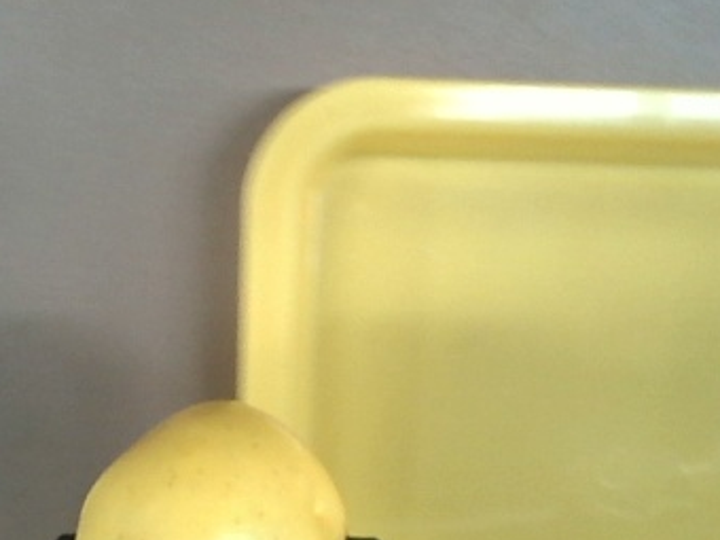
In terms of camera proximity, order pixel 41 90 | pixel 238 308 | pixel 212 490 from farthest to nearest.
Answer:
pixel 238 308, pixel 41 90, pixel 212 490

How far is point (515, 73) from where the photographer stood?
0.271 metres

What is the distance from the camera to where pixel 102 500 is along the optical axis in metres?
0.130

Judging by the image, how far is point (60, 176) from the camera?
252mm

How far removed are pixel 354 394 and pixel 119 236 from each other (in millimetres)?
95

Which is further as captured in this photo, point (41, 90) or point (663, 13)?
point (663, 13)

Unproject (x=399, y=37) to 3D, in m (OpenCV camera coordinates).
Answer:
(0.011, -0.072, 0.261)

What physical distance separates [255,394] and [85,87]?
0.109 meters

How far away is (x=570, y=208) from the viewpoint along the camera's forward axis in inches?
11.18

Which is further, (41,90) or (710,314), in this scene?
(710,314)

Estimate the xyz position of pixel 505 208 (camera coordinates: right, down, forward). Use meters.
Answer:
(0.047, -0.020, 0.280)

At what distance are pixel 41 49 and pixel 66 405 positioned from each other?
11.5cm

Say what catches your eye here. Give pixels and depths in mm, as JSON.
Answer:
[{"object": "yellow-orange potato", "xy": [210, 511], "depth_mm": 124}, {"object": "tray", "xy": [604, 126], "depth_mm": 252}]

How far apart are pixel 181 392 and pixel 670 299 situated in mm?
171

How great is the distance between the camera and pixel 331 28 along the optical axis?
0.842ft

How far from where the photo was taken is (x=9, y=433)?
264 millimetres

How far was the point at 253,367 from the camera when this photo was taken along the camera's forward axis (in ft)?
0.837

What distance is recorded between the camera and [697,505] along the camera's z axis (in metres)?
0.311
